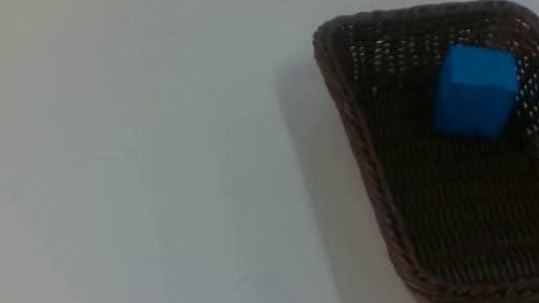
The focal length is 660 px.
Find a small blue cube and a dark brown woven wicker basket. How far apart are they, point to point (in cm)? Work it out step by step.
Small blue cube: at (479, 80), depth ~ 50.6 cm
Dark brown woven wicker basket: at (457, 203), depth ~ 50.1 cm
Offset in the image plane ~ 9.5 cm
Depth offset = 50.6 - 50.1 = 0.5 cm
Total distance = sqrt(offset in the image plane**2 + depth offset**2) = sqrt(9.5**2 + 0.5**2) = 9.5 cm
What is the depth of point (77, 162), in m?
0.55
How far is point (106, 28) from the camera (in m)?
0.67
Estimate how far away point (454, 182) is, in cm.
51.4
